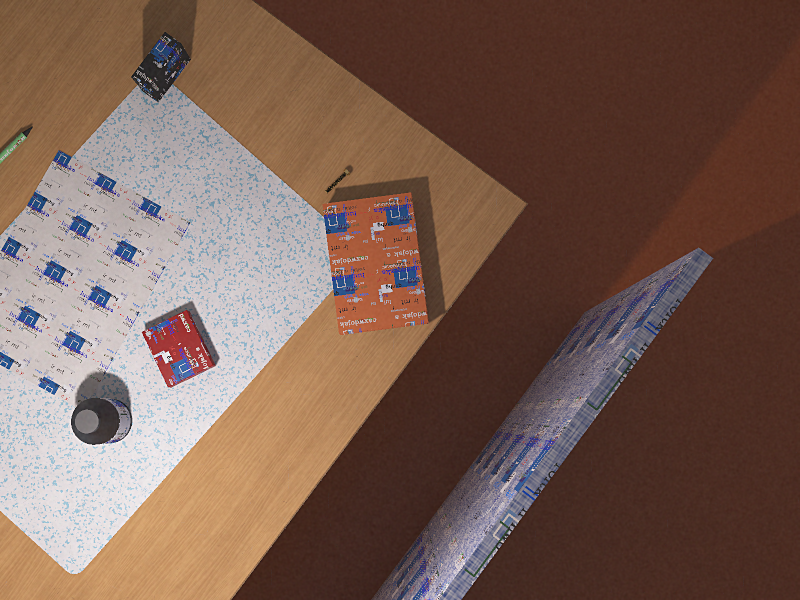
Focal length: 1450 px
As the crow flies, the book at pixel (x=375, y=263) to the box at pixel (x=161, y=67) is 0.4 m.
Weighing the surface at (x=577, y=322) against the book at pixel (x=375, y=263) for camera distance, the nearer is the book at pixel (x=375, y=263).
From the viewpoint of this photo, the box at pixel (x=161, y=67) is 1.9 m away.
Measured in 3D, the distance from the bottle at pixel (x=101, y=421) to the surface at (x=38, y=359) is 0.2 m.
